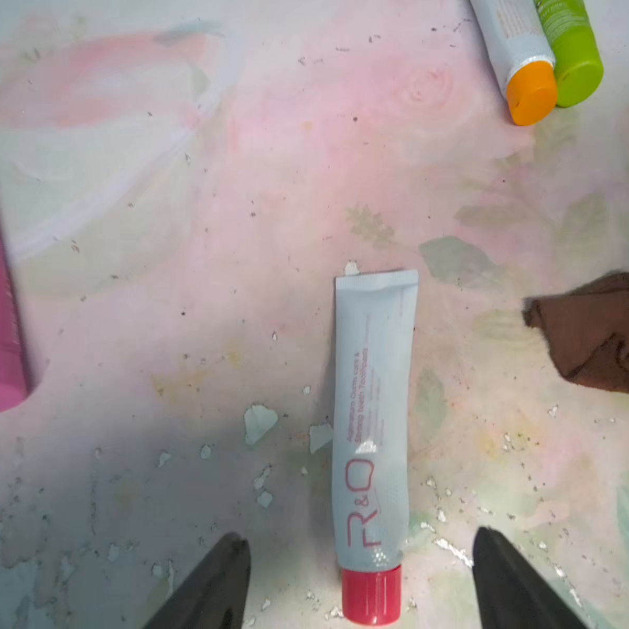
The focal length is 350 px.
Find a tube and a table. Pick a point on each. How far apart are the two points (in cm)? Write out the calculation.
Tube: pixel (371, 392), depth ≈ 19.5 cm
Table: pixel (141, 304), depth ≈ 21.1 cm
Difference in the image plane ≈ 14.5 cm
Depth difference = 21.1 - 19.5 = 1.6 cm
Total distance = √(difference in the image plane² + depth difference²) = √(14.5² + 1.6²) = 14.6 cm
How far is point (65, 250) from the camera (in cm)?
22.0
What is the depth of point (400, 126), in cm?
24.0
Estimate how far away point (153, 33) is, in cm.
26.4
